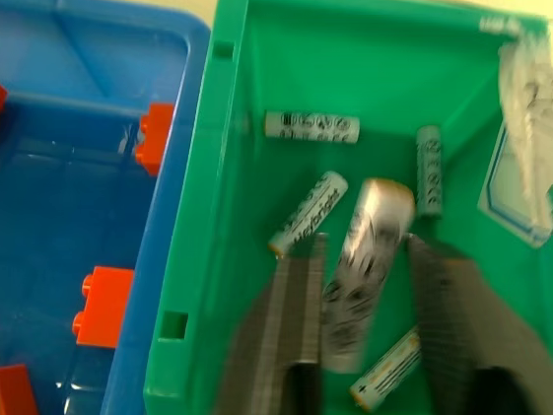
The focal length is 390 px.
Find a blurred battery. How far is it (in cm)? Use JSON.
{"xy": [366, 278], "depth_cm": 10.4}
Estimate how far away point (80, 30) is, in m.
0.15
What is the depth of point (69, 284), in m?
0.17
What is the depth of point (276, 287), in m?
0.07
